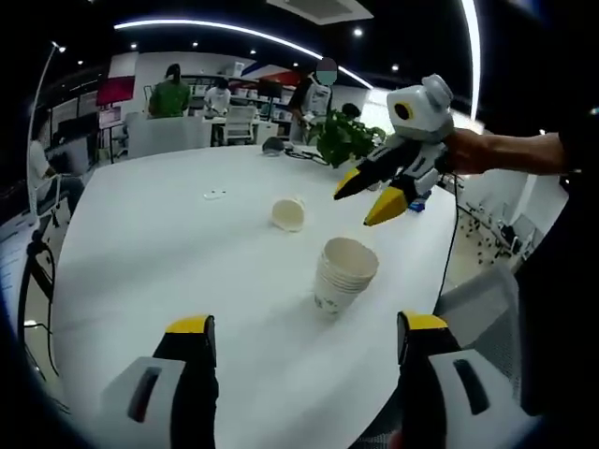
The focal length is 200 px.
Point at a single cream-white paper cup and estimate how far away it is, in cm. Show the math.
Pixel: (287, 211)
Edge pixels: (271, 215), (304, 215)
Span in pixels = 304 - 271 = 33 px
Real span ≈ 7.4 cm
Depth = focal length × real span / span in pixels = 200 × 7.4 / 33 = 44.8 cm
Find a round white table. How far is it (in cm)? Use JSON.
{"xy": [168, 253], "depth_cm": 30.1}
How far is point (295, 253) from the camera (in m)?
0.386
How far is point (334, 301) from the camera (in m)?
0.242
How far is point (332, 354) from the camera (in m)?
0.222
